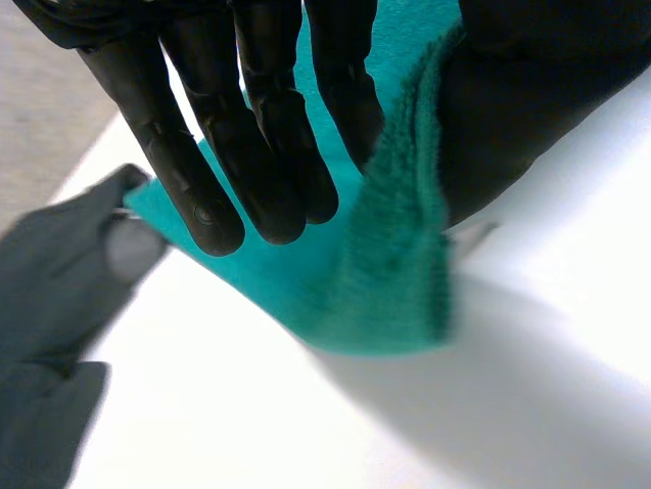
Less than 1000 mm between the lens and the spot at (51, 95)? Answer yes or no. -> Yes.
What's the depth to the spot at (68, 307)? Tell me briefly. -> I'd say 308 mm.
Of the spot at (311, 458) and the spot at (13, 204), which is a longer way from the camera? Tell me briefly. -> The spot at (13, 204) is farther.
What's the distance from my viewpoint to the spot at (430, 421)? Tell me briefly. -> The depth is 185 mm.
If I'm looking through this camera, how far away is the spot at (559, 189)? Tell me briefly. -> The spot at (559, 189) sits about 208 mm away.
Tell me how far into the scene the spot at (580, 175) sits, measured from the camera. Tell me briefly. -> It's 207 mm away.
